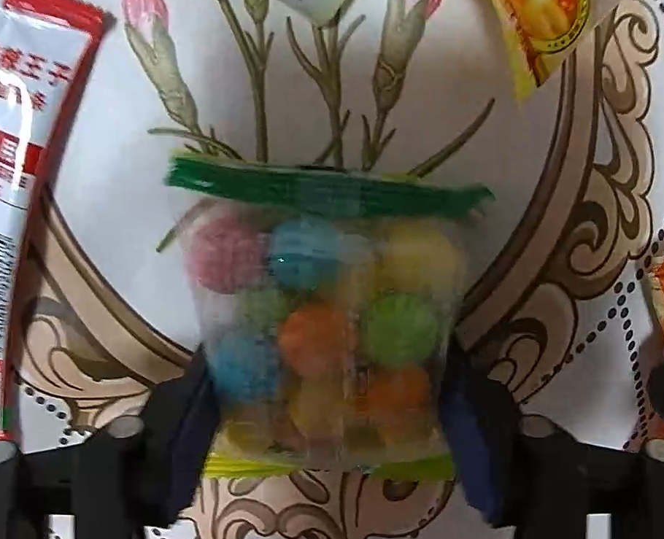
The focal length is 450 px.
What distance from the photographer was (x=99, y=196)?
0.091 m

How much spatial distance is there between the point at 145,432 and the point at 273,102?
7.1 centimetres

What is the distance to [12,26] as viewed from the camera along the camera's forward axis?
0.224 ft

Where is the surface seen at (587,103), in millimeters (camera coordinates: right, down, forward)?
(67, -41, 97)

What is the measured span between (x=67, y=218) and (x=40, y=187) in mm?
10

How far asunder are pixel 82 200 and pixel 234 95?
0.140ft

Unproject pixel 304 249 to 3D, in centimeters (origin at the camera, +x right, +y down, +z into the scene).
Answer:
(-0.5, -0.4, 8.5)

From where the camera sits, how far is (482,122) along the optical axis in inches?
3.75

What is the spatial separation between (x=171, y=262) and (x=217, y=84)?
0.041 m

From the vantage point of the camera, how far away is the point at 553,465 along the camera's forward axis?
0.067m

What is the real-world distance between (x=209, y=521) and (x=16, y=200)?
104mm

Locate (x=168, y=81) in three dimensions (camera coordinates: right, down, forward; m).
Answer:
(-0.035, -0.039, 0.084)

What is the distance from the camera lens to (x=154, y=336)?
0.102 metres

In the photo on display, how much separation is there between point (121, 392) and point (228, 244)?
5.5 centimetres

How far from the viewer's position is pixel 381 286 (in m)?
0.089

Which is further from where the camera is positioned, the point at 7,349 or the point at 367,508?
the point at 367,508

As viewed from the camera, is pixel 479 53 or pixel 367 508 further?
pixel 367 508

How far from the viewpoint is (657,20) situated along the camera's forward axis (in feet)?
0.294

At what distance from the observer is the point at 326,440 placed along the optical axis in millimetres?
99

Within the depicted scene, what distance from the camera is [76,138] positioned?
0.279 feet

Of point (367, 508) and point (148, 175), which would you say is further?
point (367, 508)
